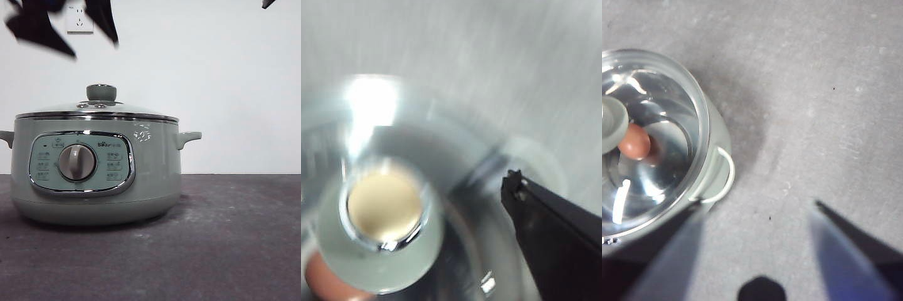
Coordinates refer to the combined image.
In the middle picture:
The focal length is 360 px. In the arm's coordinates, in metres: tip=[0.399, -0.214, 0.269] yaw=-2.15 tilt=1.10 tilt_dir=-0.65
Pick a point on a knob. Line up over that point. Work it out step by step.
Knob: pixel (386, 206)
Where the gripper would land: (386, 245)
Error right in the picture ~ -0.001 m
Error up in the picture ~ 0.017 m
Picture right, in the arm's axes = (cos(yaw), sin(yaw)) = (cos(-2.15), sin(-2.15)) = (-0.547, -0.837)
Picture up, in the arm's axes = (-sin(yaw), cos(yaw)) = (0.837, -0.547)
Move = error right * picture right + error up * picture up = -0.001 * (-0.547, -0.837) + 0.017 * (0.837, -0.547) = (0.015, -0.008) m
Goal = tip + move = (0.399, -0.214) + (0.015, -0.008) = (0.414, -0.222) m
Length of the move = sqrt(0.015**2 + (-0.008)**2) = 0.017 m
Lined up before the move (within 0.02 m)? 0.017 < 0.02, so yes
